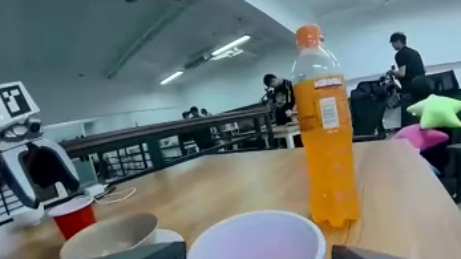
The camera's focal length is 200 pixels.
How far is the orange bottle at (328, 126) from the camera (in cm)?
22.7
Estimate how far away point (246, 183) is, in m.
0.475
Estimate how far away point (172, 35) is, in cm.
441.8
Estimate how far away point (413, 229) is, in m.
0.180
